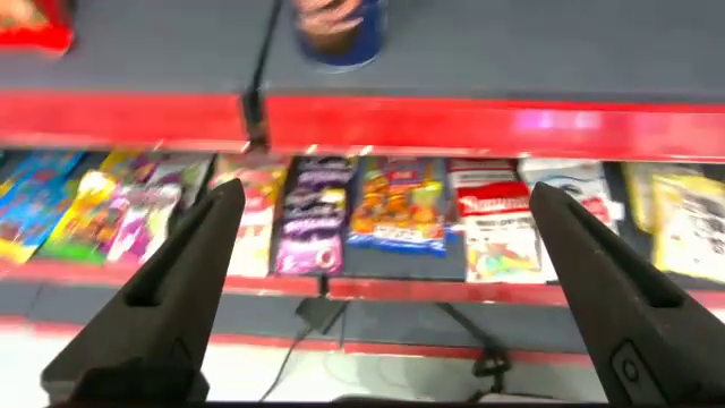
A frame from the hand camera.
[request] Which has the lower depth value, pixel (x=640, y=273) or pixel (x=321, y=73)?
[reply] Pixel (x=640, y=273).
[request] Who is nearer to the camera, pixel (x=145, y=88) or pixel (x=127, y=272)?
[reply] Pixel (x=145, y=88).
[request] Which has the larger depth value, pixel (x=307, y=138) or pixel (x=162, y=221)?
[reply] Pixel (x=162, y=221).
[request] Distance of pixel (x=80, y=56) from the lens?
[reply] 27.6 centimeters.
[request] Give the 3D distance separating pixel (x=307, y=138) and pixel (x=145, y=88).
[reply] 11.8 centimeters.
